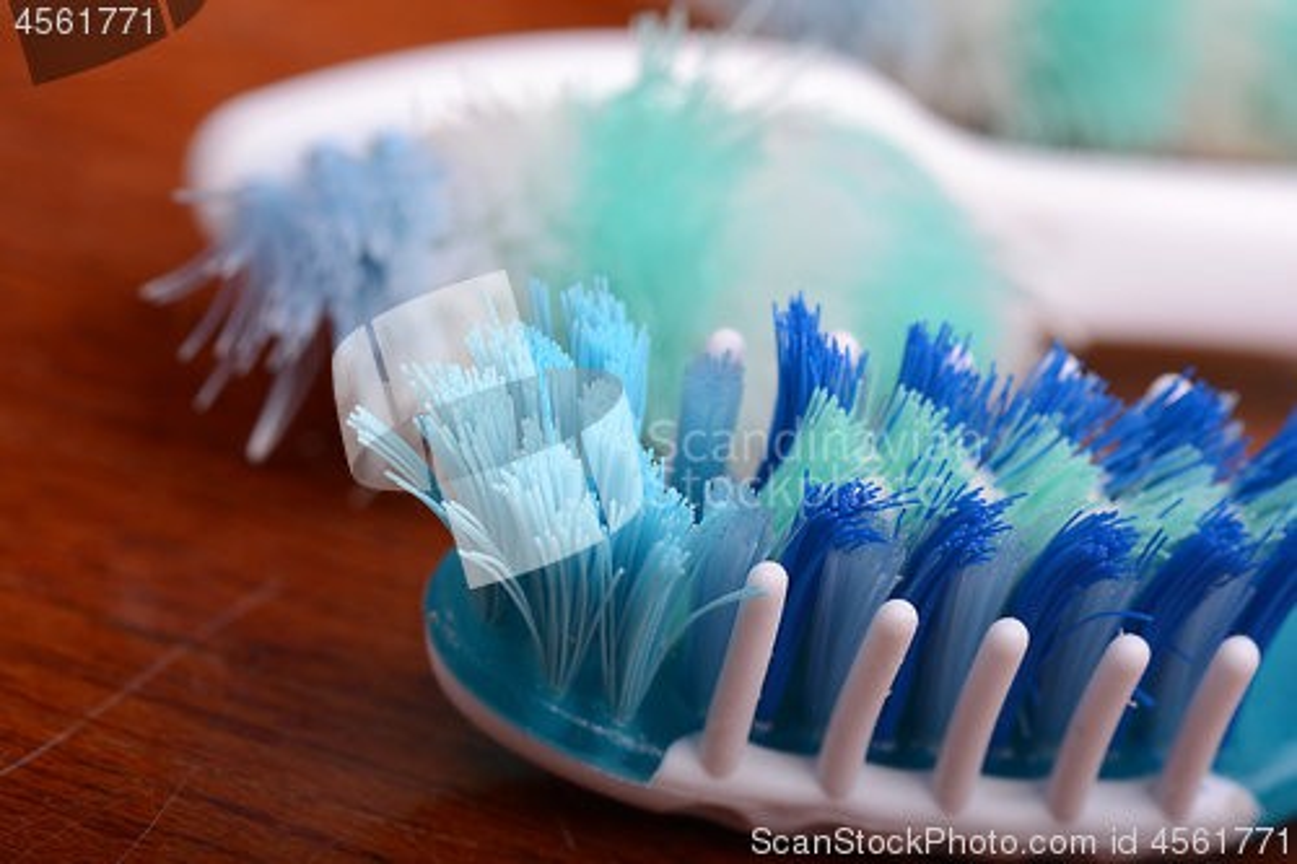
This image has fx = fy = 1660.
The distance of the blue bristle at pixel x=929, y=579 from the teal base of brush head at pixel x=758, y=777 is about 0.3 inches.
